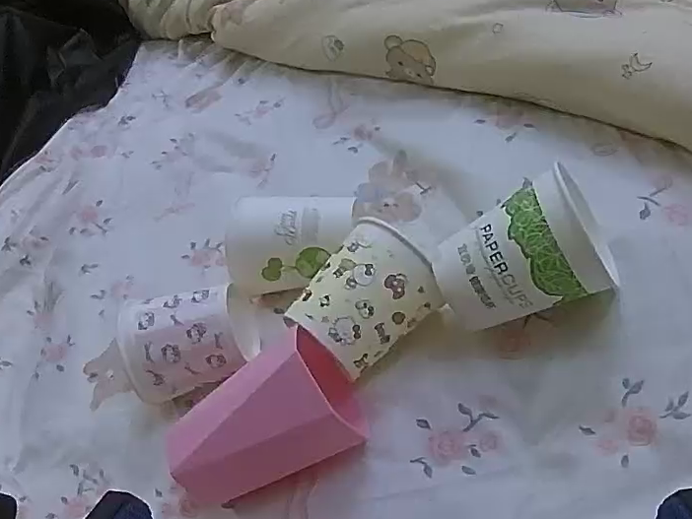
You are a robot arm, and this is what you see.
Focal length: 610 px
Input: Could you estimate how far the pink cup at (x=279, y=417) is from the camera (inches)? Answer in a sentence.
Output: The pink cup at (x=279, y=417) has a depth from the camera of 11.0 inches.
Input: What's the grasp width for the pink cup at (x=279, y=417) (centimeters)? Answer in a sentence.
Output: To fit around the pink cup at (x=279, y=417), the fingers should spread 5.8 centimeters.
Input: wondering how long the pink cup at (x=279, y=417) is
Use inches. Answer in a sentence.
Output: The overall length of the pink cup at (x=279, y=417) works out to 4.2 inches.
